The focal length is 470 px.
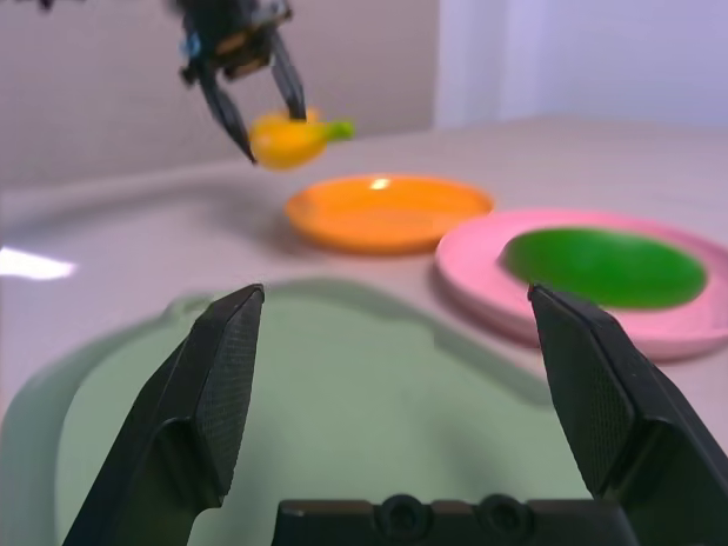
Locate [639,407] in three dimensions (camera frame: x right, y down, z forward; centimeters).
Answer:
(4.6, 2.2, 7.7)

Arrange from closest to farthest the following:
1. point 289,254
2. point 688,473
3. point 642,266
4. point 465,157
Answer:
point 688,473 → point 642,266 → point 289,254 → point 465,157

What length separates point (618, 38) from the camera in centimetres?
83.2

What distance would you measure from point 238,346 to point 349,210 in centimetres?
36.0

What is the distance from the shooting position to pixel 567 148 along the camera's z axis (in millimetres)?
681

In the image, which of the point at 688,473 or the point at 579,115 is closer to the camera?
the point at 688,473

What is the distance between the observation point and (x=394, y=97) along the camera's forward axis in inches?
38.94

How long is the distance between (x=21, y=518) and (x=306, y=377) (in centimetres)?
12.2

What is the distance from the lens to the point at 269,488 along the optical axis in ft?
0.574

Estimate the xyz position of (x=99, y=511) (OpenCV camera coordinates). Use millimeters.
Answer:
(-37, 33, 63)

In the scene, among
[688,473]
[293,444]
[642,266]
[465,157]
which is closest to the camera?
[688,473]

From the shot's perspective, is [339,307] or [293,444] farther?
[339,307]

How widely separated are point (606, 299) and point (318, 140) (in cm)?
21.1

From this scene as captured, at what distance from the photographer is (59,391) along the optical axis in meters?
0.224

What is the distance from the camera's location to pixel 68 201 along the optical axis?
19.77 inches

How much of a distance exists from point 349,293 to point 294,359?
0.077 meters

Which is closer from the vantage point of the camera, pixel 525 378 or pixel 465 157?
pixel 525 378

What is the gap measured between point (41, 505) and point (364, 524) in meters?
0.171

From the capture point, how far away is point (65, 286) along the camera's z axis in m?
0.325

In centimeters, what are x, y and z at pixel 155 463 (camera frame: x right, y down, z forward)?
(-3.4, 3.1, 7.4)

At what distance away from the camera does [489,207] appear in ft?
1.352

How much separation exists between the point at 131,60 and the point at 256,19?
1.748 feet

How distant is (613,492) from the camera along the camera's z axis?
8.4 cm
